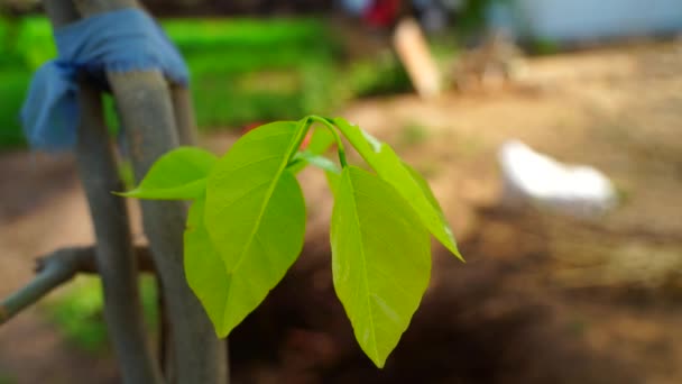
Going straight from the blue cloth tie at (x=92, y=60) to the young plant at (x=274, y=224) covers 23.8 centimeters.
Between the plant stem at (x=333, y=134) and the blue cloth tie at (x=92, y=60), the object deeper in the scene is the blue cloth tie.
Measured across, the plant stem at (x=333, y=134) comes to 0.3 centimeters.
